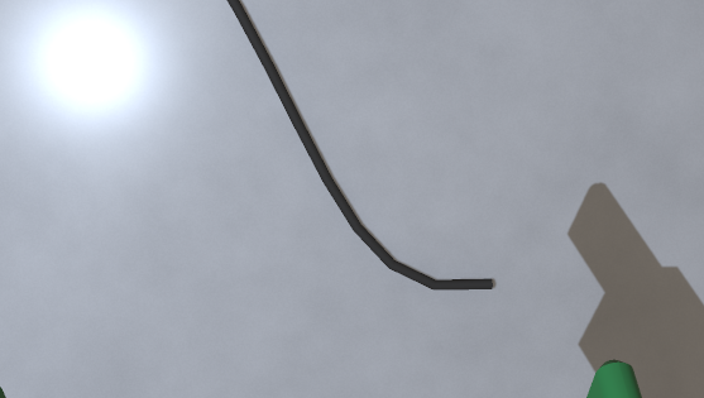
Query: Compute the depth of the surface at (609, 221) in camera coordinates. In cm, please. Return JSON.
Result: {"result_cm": 40.1}
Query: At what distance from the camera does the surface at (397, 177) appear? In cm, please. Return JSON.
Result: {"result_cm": 39.7}
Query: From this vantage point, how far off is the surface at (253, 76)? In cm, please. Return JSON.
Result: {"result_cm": 38.9}
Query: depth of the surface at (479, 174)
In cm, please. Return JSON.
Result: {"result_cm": 39.7}
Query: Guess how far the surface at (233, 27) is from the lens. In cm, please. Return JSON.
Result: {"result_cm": 38.5}
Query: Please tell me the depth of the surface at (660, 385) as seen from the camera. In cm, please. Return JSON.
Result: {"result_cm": 41.3}
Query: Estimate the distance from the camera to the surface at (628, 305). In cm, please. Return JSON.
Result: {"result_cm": 40.7}
